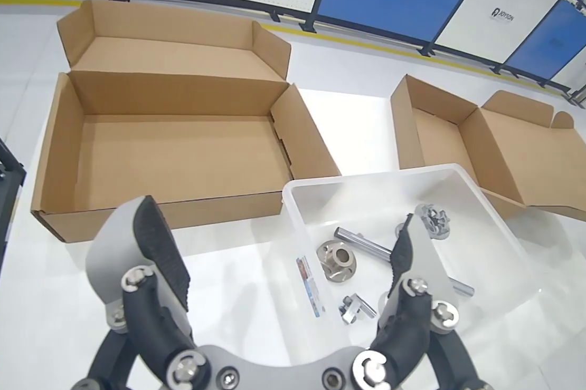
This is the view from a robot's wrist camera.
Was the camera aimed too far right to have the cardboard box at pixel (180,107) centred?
yes
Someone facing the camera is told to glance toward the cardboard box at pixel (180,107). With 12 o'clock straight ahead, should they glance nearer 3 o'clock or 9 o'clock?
3 o'clock
